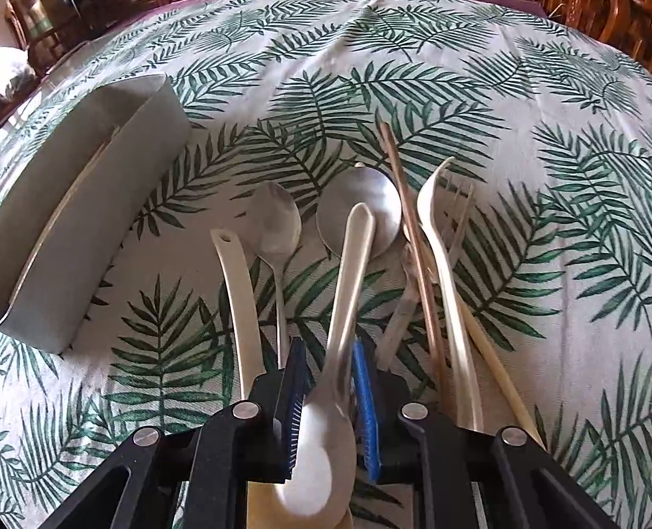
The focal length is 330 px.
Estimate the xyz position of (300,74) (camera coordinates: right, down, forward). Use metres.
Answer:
(-0.023, -0.166, 0.250)

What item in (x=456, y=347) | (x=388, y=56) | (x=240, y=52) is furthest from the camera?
(x=240, y=52)

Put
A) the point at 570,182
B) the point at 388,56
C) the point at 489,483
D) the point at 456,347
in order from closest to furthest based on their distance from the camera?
1. the point at 489,483
2. the point at 456,347
3. the point at 570,182
4. the point at 388,56

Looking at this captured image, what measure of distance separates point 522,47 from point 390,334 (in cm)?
36.7

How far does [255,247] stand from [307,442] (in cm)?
10.3

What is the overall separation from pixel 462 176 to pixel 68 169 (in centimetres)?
31.5

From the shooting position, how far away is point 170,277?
0.17m

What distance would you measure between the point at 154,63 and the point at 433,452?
0.49 metres

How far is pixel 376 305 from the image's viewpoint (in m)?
0.15

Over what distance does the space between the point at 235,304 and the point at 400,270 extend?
82 mm

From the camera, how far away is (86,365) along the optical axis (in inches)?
5.81

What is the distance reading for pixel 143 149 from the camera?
0.593ft

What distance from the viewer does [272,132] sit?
214mm

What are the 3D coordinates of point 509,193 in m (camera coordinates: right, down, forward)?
(0.108, -0.043, 0.168)

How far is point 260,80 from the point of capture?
9.98 inches

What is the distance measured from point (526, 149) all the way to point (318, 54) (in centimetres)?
20.6

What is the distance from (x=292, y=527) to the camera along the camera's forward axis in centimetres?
9.0

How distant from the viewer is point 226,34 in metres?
0.34

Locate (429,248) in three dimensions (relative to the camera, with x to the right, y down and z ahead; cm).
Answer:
(4.9, -0.8, 14.8)

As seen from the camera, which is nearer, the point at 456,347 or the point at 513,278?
the point at 456,347

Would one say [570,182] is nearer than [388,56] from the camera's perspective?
Yes

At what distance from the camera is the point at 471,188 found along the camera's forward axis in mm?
173

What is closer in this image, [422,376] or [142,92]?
[422,376]
